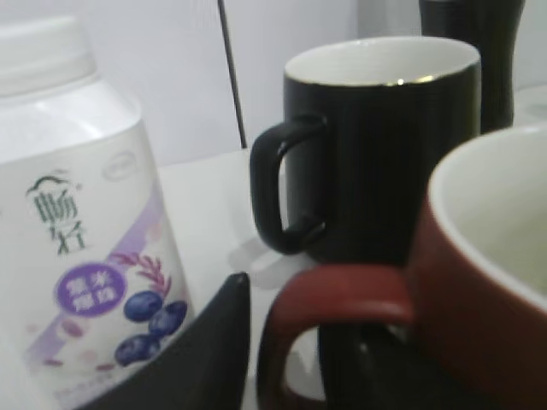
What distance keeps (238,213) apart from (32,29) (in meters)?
0.15

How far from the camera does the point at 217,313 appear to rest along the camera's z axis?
9.3 cm

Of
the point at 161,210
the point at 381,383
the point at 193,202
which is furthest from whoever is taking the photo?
the point at 193,202

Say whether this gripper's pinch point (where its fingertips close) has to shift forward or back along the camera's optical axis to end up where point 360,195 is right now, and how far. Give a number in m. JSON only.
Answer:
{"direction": "forward", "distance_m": 0.045}

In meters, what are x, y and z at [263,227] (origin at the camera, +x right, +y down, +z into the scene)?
(-0.004, 0.014, 0.163)

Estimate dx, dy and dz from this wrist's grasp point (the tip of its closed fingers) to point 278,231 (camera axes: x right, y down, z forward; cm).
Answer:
(0.0, -1.6, 4.4)

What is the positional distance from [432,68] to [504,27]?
7.2 centimetres

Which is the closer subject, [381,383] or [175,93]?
[381,383]

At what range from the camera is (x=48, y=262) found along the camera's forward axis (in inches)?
4.66

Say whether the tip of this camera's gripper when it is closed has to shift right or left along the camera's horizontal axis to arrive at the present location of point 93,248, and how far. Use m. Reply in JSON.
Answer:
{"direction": "left", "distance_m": 0.054}

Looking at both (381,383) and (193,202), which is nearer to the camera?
(381,383)

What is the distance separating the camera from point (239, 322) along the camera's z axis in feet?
0.31

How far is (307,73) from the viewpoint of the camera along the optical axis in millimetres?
196

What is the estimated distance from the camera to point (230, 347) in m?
0.08

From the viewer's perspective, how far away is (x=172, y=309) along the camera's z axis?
14.2cm

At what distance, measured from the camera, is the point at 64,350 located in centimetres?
13.1

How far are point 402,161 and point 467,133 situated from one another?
0.03 meters

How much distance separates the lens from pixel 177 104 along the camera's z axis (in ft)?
1.02

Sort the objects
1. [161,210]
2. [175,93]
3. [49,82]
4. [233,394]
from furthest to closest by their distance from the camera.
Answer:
[175,93], [161,210], [49,82], [233,394]

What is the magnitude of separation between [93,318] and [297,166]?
96 mm

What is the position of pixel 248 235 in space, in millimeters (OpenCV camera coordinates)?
(-14, 24, 227)

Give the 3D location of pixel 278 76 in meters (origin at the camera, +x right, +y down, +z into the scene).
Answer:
(0.003, -0.087, 0.322)

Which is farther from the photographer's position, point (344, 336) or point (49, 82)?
point (49, 82)

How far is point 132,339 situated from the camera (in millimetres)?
139

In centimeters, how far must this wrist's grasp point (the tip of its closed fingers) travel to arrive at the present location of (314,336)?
5.0

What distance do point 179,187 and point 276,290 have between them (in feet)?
0.43

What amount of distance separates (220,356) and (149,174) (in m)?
0.07
